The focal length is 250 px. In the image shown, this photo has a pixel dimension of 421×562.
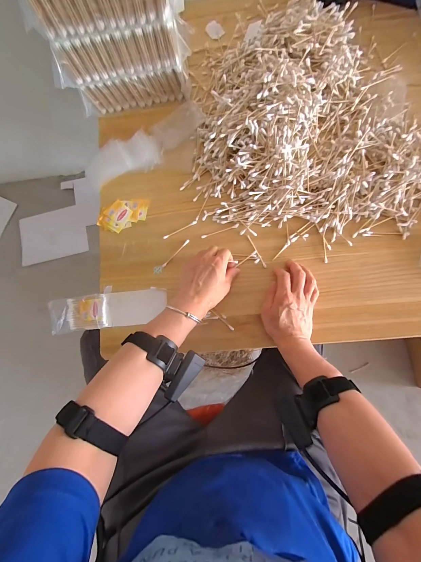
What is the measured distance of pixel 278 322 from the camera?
0.398 meters

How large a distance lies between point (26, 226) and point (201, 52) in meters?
1.027

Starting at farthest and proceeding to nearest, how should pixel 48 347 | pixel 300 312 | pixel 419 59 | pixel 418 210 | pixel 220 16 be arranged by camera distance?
pixel 48 347, pixel 220 16, pixel 419 59, pixel 418 210, pixel 300 312

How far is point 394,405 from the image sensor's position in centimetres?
88.0

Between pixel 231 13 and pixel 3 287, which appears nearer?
pixel 231 13

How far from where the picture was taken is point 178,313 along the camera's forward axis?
0.355m

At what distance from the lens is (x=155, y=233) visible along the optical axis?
49.4 centimetres

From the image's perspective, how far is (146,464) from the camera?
42.2cm

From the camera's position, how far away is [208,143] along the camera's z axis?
0.463m

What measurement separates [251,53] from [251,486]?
0.725 metres

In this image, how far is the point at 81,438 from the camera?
9.50 inches

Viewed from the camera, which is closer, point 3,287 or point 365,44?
point 365,44

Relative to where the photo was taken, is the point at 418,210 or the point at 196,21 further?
the point at 196,21

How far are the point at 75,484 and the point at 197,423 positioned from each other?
278mm

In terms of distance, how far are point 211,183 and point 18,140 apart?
1.433m

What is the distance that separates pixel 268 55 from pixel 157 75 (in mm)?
209

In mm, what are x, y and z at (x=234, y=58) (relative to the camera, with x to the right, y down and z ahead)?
(48, -442, 497)

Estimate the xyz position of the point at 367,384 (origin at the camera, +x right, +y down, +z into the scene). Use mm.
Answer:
(564, 372, 898)

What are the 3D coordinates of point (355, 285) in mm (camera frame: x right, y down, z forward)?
(258, 8, 443)

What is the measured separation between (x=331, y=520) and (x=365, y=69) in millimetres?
780

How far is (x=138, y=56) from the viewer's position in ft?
1.431

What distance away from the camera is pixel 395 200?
17.45 inches

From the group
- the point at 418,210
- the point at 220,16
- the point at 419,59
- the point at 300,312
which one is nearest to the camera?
the point at 300,312
